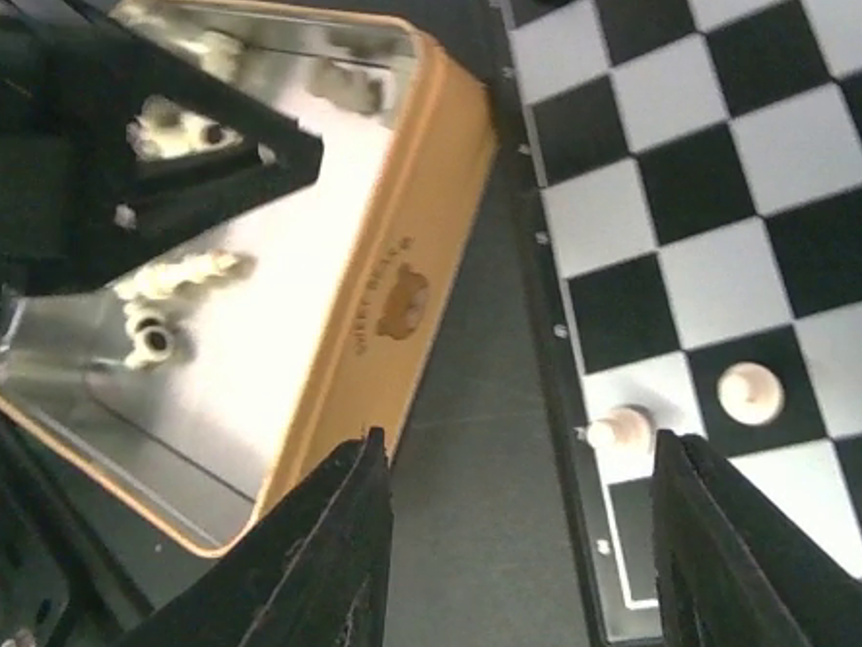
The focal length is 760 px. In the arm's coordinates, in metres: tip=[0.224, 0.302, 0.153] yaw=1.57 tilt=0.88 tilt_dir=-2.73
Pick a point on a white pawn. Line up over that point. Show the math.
White pawn: at (626, 432)
Going straight down, the gripper lands at: (731, 476)
Offset right in the image ≈ -0.025 m
Offset up in the image ≈ 0.012 m
Image right, in the arm's axes = (cos(yaw), sin(yaw)) = (cos(1.57), sin(1.57)) = (0.001, 1.000)
Image up, in the arm's axes = (-sin(yaw), cos(yaw)) = (-1.000, 0.001)
Move = offset right × image right + offset up × image up = -0.025 × (0.001, 1.000) + 0.012 × (-1.000, 0.001) = (-0.012, -0.025) m
New position = tip + move = (0.224, 0.302) + (-0.012, -0.025) = (0.212, 0.277) m
Length of the move = √((-0.012)² + (-0.025)²) = 0.028 m
Lined up before moving (within 0.02 m)? 0.028 ≥ 0.02, so no
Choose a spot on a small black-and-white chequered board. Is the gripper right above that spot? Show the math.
Small black-and-white chequered board: at (820, 127)
Going straight down, the gripper lands at: (731, 476)
Offset right in the image ≈ 0.035 m
Offset up in the image ≈ 0.095 m
Image right, in the arm's axes = (cos(yaw), sin(yaw)) = (cos(1.57), sin(1.57)) = (0.001, 1.000)
Image up, in the arm's axes = (-sin(yaw), cos(yaw)) = (-1.000, 0.001)
Move = offset right × image right + offset up × image up = 0.035 × (0.001, 1.000) + 0.095 × (-1.000, 0.001) = (-0.095, 0.035) m
New position = tip + move = (0.224, 0.302) + (-0.095, 0.035) = (0.129, 0.337) m
Length of the move = √((-0.095)² + 0.035²) = 0.101 m
Lined up (within 0.02 m)? 0.101 ≥ 0.02, so no
